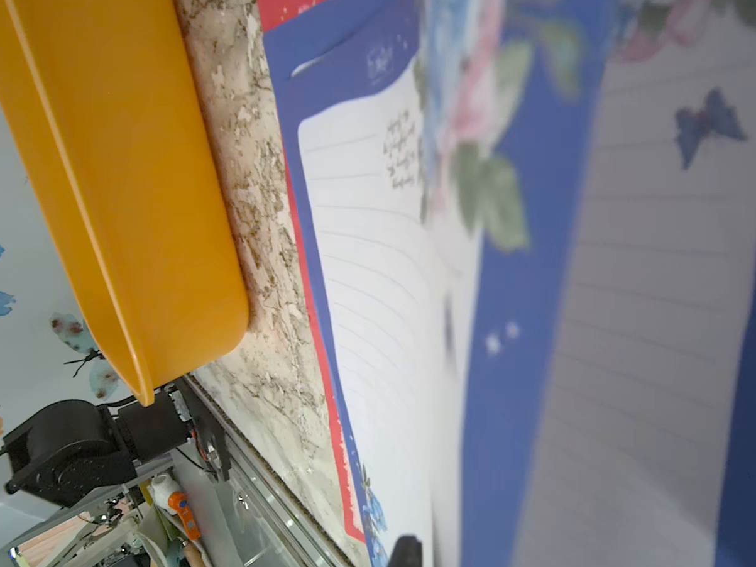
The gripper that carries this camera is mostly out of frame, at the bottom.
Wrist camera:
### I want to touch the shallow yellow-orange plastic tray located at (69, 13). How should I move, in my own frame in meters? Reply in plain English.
Your fingertips get to the shallow yellow-orange plastic tray if you move the hand 0.151 meters left, 0.117 meters up and 0.151 meters forward.

